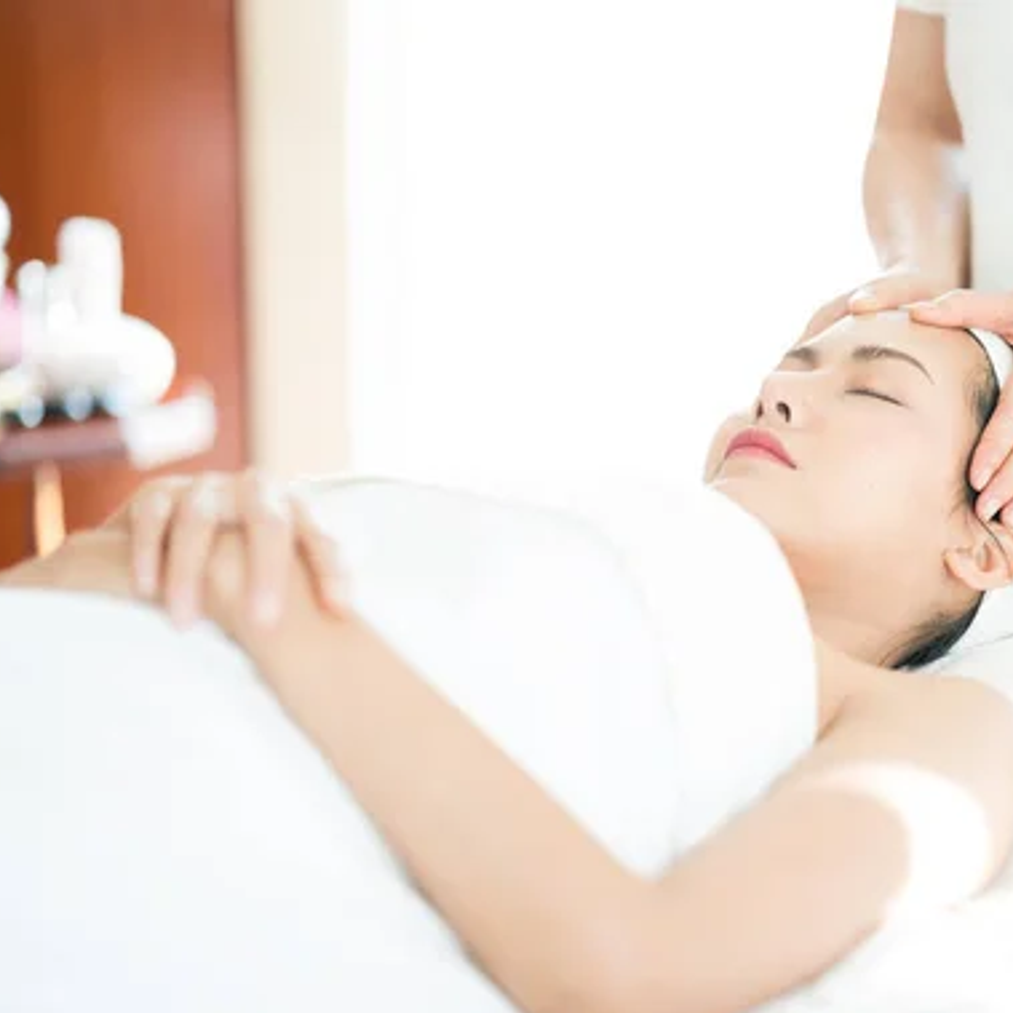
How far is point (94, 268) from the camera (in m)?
3.287
